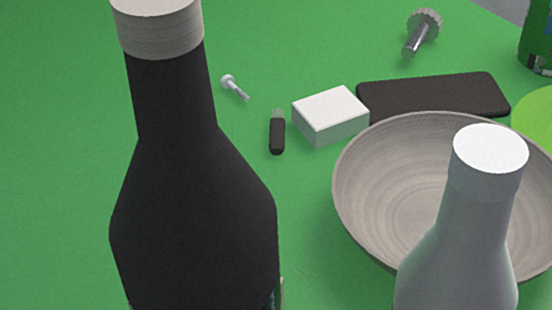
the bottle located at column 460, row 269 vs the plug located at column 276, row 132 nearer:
the bottle
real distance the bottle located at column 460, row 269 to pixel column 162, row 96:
154 mm
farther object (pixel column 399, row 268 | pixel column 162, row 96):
pixel column 399, row 268
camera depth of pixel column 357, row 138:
545 mm
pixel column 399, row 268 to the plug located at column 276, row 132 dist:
293 mm
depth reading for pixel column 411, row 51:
679 mm
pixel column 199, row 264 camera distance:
271 mm
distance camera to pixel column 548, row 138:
601 mm
